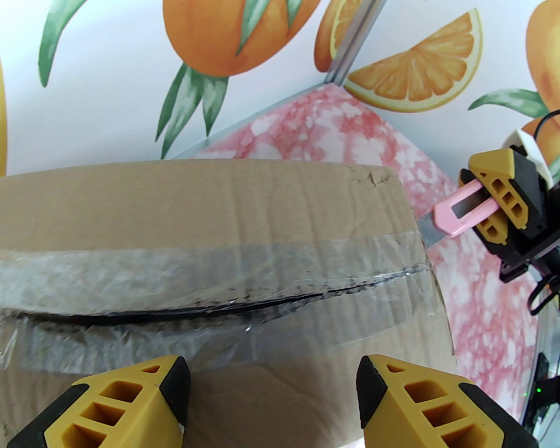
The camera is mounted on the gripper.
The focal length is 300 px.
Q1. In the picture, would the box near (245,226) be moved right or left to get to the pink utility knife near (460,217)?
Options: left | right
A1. right

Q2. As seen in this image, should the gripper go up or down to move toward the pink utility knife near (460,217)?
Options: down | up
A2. up

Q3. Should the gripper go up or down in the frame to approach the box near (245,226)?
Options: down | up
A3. up

